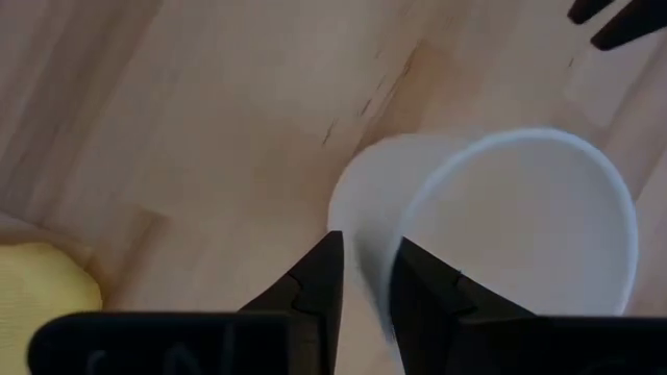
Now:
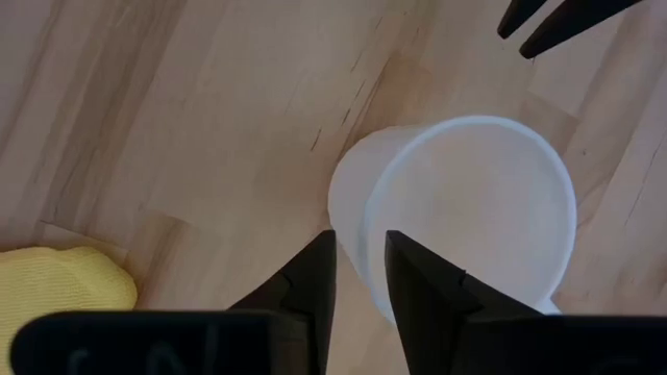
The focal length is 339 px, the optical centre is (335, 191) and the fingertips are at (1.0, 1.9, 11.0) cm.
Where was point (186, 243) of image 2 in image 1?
[166, 242]
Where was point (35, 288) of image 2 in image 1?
out of view
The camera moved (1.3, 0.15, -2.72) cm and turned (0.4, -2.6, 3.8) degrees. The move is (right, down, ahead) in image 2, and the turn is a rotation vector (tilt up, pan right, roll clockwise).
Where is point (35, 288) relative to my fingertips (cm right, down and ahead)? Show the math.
Match in image 1: out of view, so can't triangulate
Estimated depth ≈ 16.5 cm
Right of the camera ≈ -14.8 cm
Down from the camera ≈ 4.8 cm
Offset = (right, down, depth) - fingertips = (-14.8, 4.8, 16.5) - (1.0, 1.9, 11.0) = (-15.8, 2.9, 5.5) cm
Between the fingers? no
